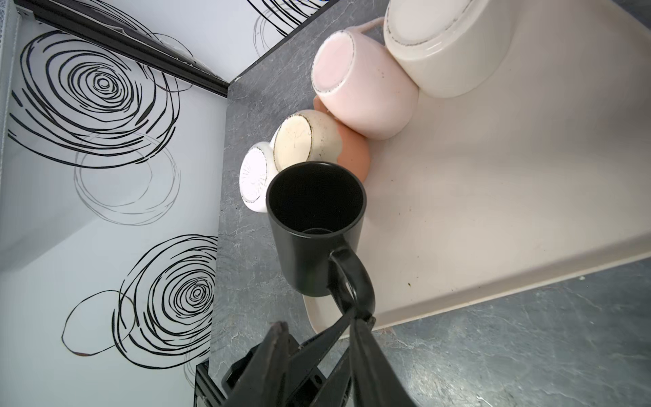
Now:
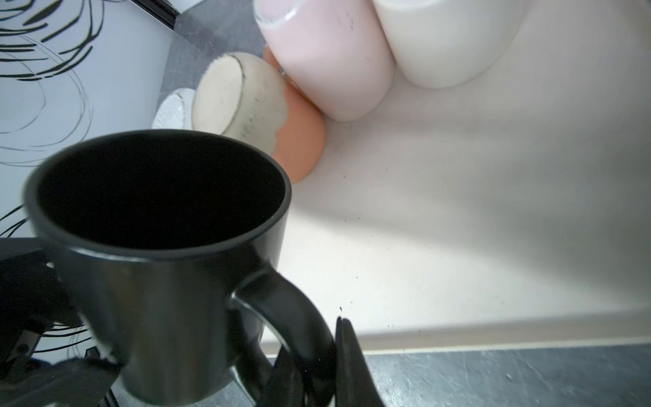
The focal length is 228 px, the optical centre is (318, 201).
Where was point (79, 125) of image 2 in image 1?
[173, 186]
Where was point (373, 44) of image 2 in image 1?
[397, 82]
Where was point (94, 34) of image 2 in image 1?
[175, 117]
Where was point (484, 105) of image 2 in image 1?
[495, 102]
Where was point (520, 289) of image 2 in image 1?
[556, 236]
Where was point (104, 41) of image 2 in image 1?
[183, 121]
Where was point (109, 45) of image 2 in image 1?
[187, 123]
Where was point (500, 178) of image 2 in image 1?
[521, 155]
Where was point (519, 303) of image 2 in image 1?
[557, 247]
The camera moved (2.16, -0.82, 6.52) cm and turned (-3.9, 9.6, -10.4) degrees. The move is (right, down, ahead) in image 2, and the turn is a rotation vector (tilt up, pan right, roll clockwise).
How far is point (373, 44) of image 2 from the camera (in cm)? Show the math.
Match in image 1: (397, 82)
Lens distortion: small, but non-square pixels can throw off triangulation
Depth by eye ≈ 16.1 cm
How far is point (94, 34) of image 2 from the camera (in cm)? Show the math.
Match in image 1: (175, 117)
Lens distortion: small, but non-square pixels can throw off triangulation
Depth by eye ≈ 44.4 cm
